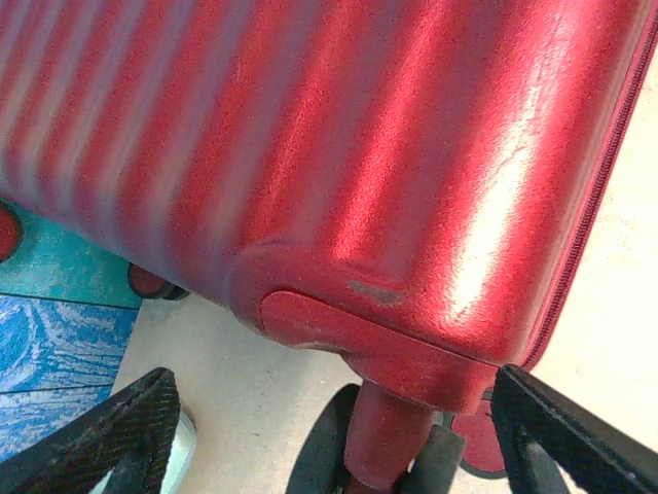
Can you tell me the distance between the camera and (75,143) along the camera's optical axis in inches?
6.90

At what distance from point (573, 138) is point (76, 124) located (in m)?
0.194

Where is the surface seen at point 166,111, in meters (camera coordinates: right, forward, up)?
(-0.065, 0.156, 0.053)

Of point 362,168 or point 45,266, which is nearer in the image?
point 362,168

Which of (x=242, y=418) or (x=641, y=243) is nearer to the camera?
(x=641, y=243)

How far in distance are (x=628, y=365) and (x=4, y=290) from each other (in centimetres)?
52.0

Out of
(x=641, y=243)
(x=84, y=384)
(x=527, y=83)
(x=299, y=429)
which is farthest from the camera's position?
(x=84, y=384)

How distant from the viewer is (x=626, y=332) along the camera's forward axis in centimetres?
28.3

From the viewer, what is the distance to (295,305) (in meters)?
0.119

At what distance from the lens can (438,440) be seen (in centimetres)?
12.3

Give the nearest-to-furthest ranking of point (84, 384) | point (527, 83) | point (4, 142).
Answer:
point (527, 83) < point (4, 142) < point (84, 384)

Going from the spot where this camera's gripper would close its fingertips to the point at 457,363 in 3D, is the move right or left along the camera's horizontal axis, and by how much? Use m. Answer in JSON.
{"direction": "right", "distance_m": 0.031}

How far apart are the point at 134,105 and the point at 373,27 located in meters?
0.103

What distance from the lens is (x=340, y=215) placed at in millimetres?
118

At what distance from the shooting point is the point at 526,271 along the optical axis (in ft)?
0.341

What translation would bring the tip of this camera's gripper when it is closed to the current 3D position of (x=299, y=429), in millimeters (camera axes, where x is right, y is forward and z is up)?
(-29, 268, -132)

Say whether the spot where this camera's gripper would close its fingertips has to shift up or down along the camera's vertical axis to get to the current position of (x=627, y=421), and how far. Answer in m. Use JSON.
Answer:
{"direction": "down", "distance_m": 0.086}

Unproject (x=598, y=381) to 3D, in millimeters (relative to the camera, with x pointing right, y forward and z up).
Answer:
(192, 284, -96)

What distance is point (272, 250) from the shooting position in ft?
0.405

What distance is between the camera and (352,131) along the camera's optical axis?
0.123 m

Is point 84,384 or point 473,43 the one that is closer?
point 473,43

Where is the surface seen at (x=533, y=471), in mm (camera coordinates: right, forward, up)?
(40, 79, -45)

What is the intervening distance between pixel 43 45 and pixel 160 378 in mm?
209

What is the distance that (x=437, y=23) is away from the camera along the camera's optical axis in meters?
0.118

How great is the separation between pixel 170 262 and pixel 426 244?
9.5cm

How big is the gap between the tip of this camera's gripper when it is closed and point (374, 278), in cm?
3.1
